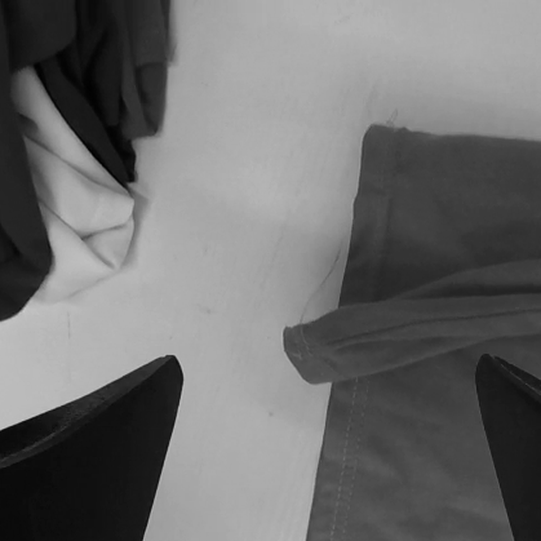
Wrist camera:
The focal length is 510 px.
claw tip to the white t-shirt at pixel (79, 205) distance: 18.2 cm
